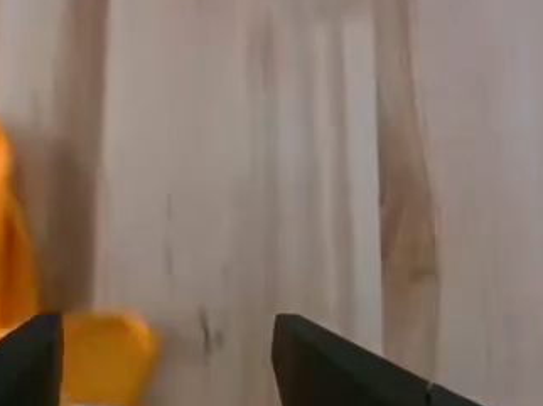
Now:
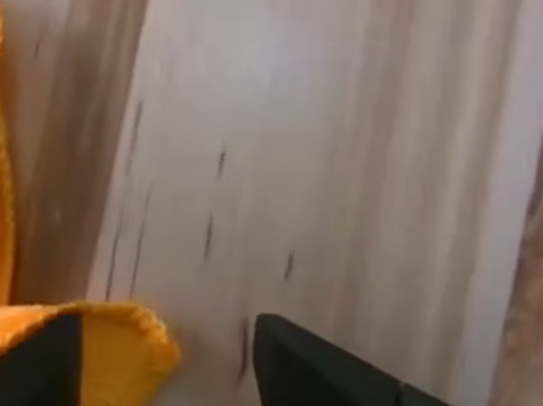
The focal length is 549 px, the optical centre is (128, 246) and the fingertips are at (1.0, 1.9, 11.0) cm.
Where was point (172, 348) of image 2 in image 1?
[152, 337]
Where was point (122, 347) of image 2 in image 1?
[116, 338]
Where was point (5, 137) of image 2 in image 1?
[21, 217]
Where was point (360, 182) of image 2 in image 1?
[263, 203]
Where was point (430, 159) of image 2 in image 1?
[307, 179]
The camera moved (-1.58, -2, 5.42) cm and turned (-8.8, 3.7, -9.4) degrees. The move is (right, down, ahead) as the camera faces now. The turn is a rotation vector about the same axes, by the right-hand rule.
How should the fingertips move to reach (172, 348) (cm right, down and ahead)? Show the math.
Same point in image 1: (152, 337)
Lens distortion: small
Without the rotation = (152, 337) rotated by (8.8, -3.7, 9.4) degrees = (108, 252)
Disparity in y = 252 - 348 = -96 px
Pixels from centre = 252 - 246 = 6 px
Depth = (focal length × move down - pixels from centre × move ahead) / disparity = (549 × (-2) - 6 × 5.42) / (-96) = (-1098 - 32.52) / (-96) = -1130.52 / (-96) = 11.8 cm
Right of the camera = (x - centre x) × depth / focal length = (172 - 128) × 11.8 / 549 = 0.9 cm
Down from the camera = (y - centre y) × depth / focal length = (348 - 246) × 11.8 / 549 = 2.2 cm
Offset = (right, down, depth) - fingertips = (0.9, 2.2, 11.8) - (1.0, 1.9, 11.0) = (-0.1, 0.3, 0.8) cm
Would closing now pinch that exact spot? maybe
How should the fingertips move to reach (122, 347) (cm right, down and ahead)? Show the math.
Same point in image 1: (116, 338)
Lens distortion: small
Without the rotation = (116, 338) rotated by (8.8, -3.7, 9.4) degrees = (73, 247)
Disparity in y = 247 - 347 = -100 px
Pixels from centre = 247 - 246 = 1 px
Depth = (focal length × move down - pixels from centre × move ahead) / disparity = (549 × (-2) - 1 × 5.42) / (-100) = (-1098 - 5.42) / (-100) = -1103.42 / (-100) = 11.0 cm
Right of the camera = (x - centre x) × depth / focal length = (122 - 128) × 11.0 / 549 = -0.1 cm
Down from the camera = (y - centre y) × depth / focal length = (347 - 246) × 11.0 / 549 = 2.0 cm
Offset = (right, down, depth) - fingertips = (-0.1, 2.0, 11.0) - (1.0, 1.9, 11.0) = (-1.1, 0.1, 0.0) cm
Would closing now pinch that exact spot? yes
